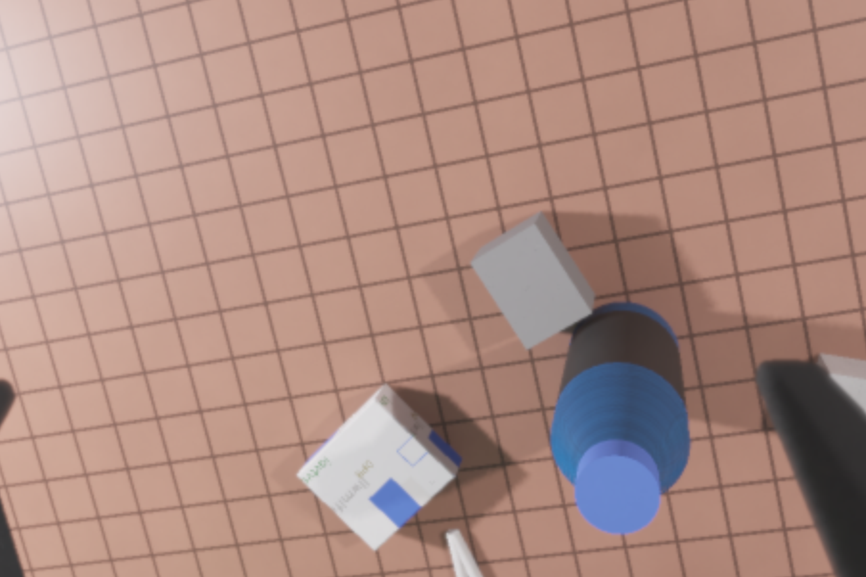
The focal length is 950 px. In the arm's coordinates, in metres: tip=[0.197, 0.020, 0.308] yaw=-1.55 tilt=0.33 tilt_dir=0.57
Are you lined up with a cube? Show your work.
Cube: at (861, 384)
Going straight down, the gripper lands at: (580, 103)
Error right in the picture ≈ 0.128 m
Error up in the picture ≈ -0.127 m
Picture right, in the arm's axes = (cos(yaw), sin(yaw)) = (cos(-1.55), sin(-1.55)) = (0.021, -1.000)
Picture up, in the arm's axes = (-sin(yaw), cos(yaw)) = (1.000, 0.021)
Move = error right × picture right + error up × picture up = 0.128 × (0.021, -1.000) + (-0.127) × (1.000, 0.021) = (-0.124, -0.131) m
Goal = tip + move = (0.197, 0.020) + (-0.124, -0.131) = (0.073, -0.111) m
Distance to move = √((-0.124)² + (-0.131)²) = 0.180 m
Lined up (within 0.02 m)? 0.180 ≥ 0.02, so no
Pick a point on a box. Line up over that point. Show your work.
Box: at (380, 466)
Going straight down, the gripper lands at: (580, 103)
Error right in the picture ≈ -0.102 m
Error up in the picture ≈ -0.184 m
Picture right, in the arm's axes = (cos(yaw), sin(yaw)) = (cos(-1.55), sin(-1.55)) = (0.021, -1.000)
Picture up, in the arm's axes = (-sin(yaw), cos(yaw)) = (1.000, 0.021)
Move = error right × picture right + error up × picture up = -0.102 × (0.021, -1.000) + (-0.184) × (1.000, 0.021) = (-0.186, 0.098) m
Goal = tip + move = (0.197, 0.020) + (-0.186, 0.098) = (0.011, 0.118) m
Distance to move = √((-0.186)² + 0.098²) = 0.210 m
Lined up already (within 0.02 m)? 0.210 ≥ 0.02, so no
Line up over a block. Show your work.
Block: at (533, 280)
Going straight down, the gripper lands at: (580, 103)
Error right in the picture ≈ -0.021 m
Error up in the picture ≈ -0.080 m
Picture right, in the arm's axes = (cos(yaw), sin(yaw)) = (cos(-1.55), sin(-1.55)) = (0.021, -1.000)
Picture up, in the arm's axes = (-sin(yaw), cos(yaw)) = (1.000, 0.021)
Move = error right × picture right + error up × picture up = -0.021 × (0.021, -1.000) + (-0.080) × (1.000, 0.021) = (-0.080, 0.019) m
Goal = tip + move = (0.197, 0.020) + (-0.080, 0.019) = (0.117, 0.039) m
Distance to move = √((-0.080)² + 0.019²) = 0.082 m
Lined up already (within 0.02 m)? 0.082 ≥ 0.02, so no
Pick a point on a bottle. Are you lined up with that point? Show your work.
Bottle: at (621, 416)
Going straight down, the gripper lands at: (580, 103)
Error right in the picture ≈ 0.023 m
Error up in the picture ≈ -0.107 m
Picture right, in the arm's axes = (cos(yaw), sin(yaw)) = (cos(-1.55), sin(-1.55)) = (0.021, -1.000)
Picture up, in the arm's axes = (-sin(yaw), cos(yaw)) = (1.000, 0.021)
Move = error right × picture right + error up × picture up = 0.023 × (0.021, -1.000) + (-0.107) × (1.000, 0.021) = (-0.107, -0.025) m
Goal = tip + move = (0.197, 0.020) + (-0.107, -0.025) = (0.090, -0.005) m
Distance to move = √((-0.107)² + (-0.025)²) = 0.110 m
Lined up (within 0.02 m)? 0.110 ≥ 0.02, so no
